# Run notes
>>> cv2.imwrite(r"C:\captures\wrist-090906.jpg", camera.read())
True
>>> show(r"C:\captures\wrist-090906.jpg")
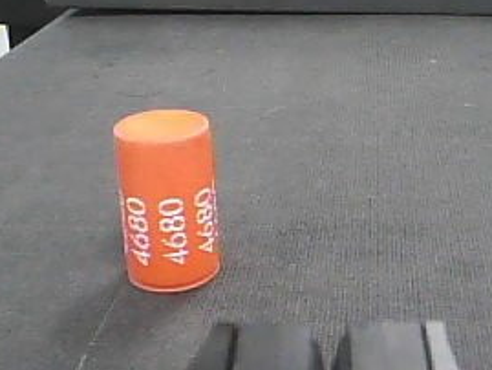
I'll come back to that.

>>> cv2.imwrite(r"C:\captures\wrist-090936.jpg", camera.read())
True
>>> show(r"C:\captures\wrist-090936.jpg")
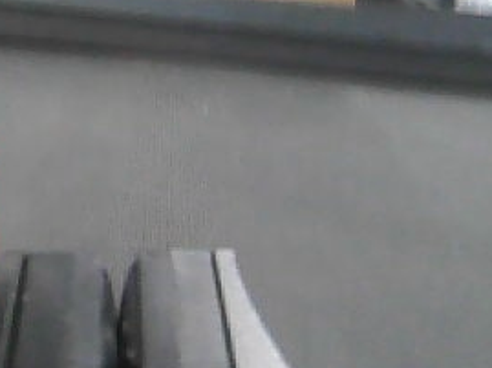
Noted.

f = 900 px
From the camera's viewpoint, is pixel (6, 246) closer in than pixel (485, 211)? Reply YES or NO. YES
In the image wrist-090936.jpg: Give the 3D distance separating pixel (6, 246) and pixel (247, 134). ~11.3 inches
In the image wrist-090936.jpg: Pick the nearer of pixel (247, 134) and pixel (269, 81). pixel (247, 134)
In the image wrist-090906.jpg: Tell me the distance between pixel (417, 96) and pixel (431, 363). ~23.8 inches
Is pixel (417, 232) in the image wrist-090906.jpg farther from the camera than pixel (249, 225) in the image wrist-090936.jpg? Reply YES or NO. NO
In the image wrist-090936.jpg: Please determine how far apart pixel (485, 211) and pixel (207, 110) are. ~9.6 inches
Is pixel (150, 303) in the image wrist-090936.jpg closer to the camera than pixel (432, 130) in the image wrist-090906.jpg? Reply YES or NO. YES
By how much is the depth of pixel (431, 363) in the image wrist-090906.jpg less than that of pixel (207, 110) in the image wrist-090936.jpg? 27.3 inches
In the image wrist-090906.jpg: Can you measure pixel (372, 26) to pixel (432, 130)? ~11.2 inches
